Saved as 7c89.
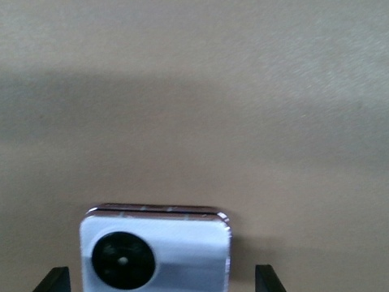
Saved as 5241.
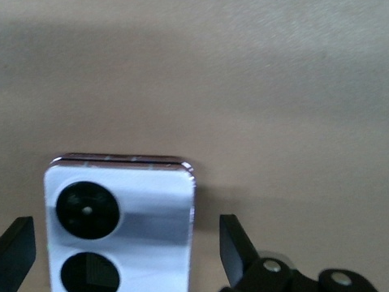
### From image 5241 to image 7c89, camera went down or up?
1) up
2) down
1

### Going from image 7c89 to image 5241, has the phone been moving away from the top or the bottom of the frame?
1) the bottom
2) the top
1

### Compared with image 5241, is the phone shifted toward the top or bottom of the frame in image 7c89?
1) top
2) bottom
2

